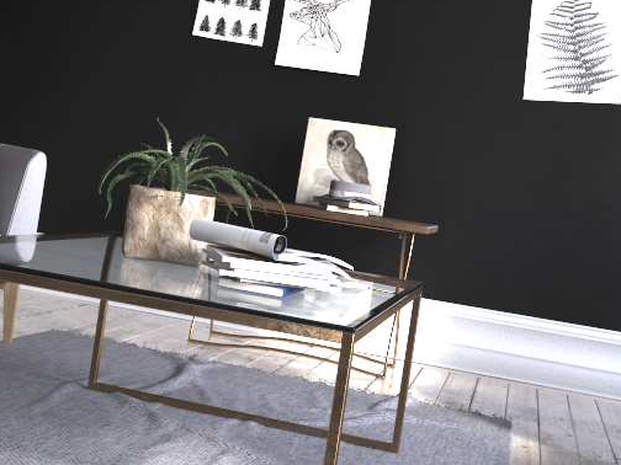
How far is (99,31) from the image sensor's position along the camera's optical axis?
236 inches

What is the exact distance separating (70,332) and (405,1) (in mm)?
2410

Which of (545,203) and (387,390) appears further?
(545,203)

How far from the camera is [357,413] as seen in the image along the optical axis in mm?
4079

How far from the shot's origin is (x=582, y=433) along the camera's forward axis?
4.48 metres

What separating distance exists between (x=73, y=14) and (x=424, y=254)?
236 centimetres

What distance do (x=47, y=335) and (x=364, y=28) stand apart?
2304 millimetres

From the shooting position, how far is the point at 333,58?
5731 millimetres

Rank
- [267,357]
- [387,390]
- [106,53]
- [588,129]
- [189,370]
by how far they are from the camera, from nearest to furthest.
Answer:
[189,370] < [387,390] < [267,357] < [588,129] < [106,53]

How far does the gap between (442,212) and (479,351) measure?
0.72 meters

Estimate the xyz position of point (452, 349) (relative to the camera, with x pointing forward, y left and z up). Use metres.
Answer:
(5.62, -0.71, -0.59)

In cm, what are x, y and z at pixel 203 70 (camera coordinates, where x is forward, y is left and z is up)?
(589, 58, 88)

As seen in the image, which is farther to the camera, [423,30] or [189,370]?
[423,30]

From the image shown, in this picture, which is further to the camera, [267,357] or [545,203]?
[545,203]

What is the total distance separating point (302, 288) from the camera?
8.77 ft

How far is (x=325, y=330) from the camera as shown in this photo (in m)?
2.19

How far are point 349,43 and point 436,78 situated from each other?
49 cm

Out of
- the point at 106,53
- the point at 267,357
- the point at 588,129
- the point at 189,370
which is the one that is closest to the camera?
the point at 189,370

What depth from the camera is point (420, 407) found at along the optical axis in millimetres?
4440

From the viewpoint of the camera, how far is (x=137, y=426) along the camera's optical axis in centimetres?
340

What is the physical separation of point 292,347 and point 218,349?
0.55m

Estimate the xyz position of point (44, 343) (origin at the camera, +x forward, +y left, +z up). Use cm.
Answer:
(452, 111, -46)

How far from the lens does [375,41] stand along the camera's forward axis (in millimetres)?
5704
